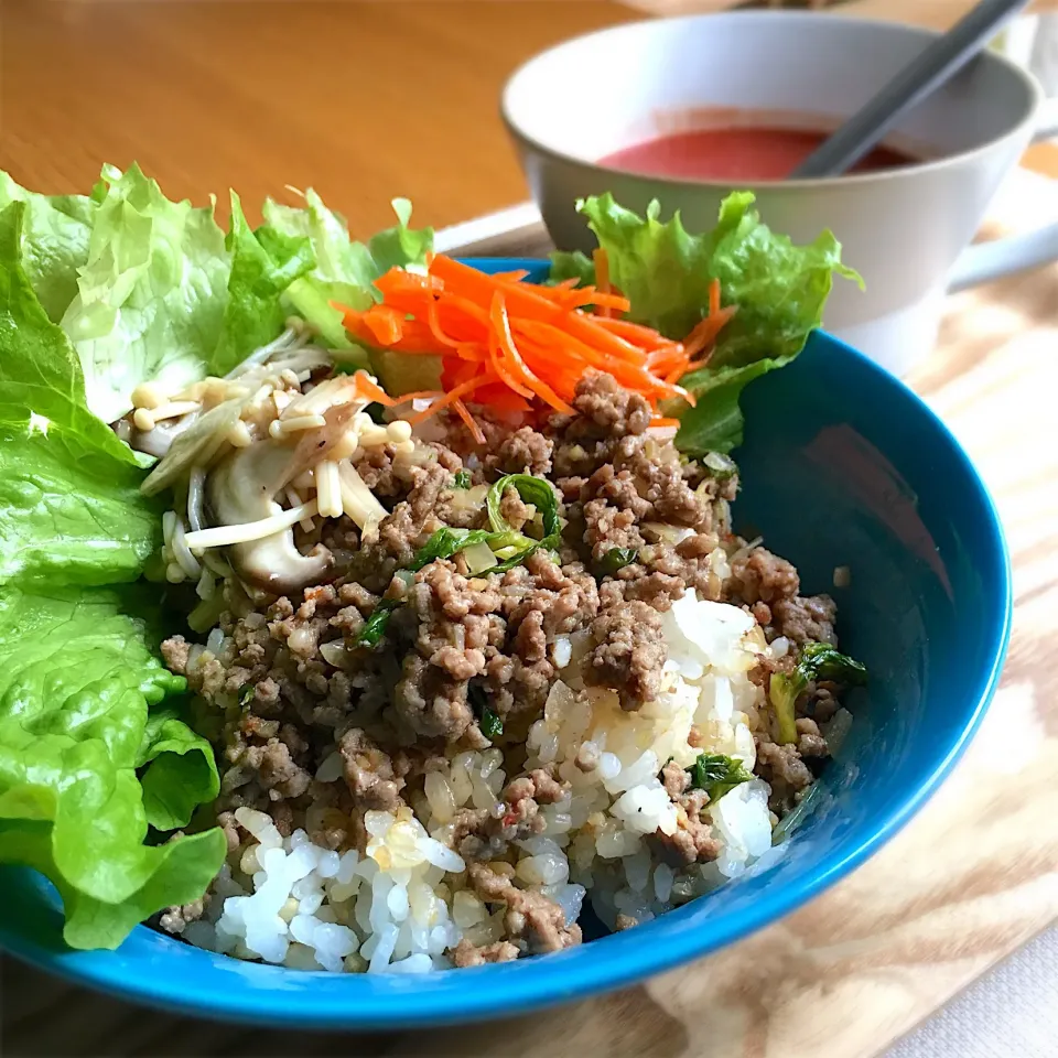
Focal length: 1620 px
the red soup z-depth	373 millimetres
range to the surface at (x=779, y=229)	326 millimetres
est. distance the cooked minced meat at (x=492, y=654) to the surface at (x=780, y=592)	60 millimetres
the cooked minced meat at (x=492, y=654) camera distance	251 millimetres
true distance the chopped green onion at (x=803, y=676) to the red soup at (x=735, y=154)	150 millimetres
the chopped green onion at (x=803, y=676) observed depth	272 millimetres
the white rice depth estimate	255 millimetres
